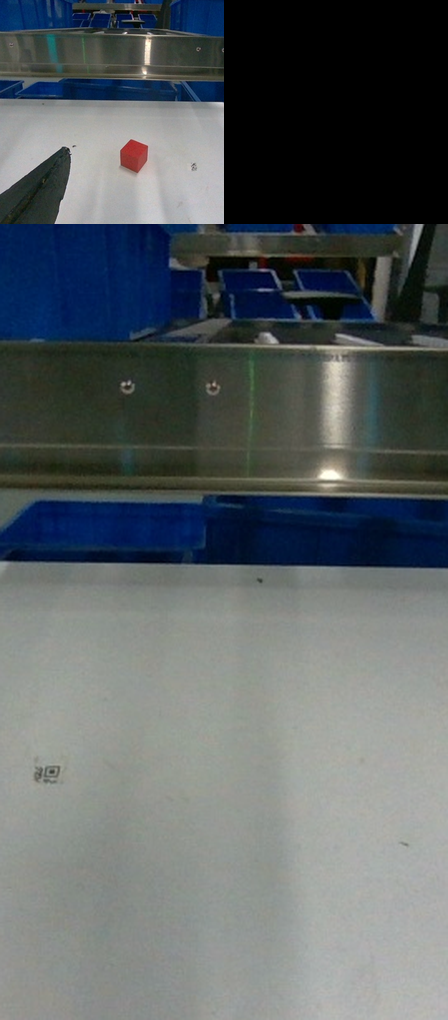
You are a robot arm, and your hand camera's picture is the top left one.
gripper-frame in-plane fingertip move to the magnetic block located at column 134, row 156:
Left: 2 centimeters / down: 16 centimeters
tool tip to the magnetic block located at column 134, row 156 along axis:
17 centimeters
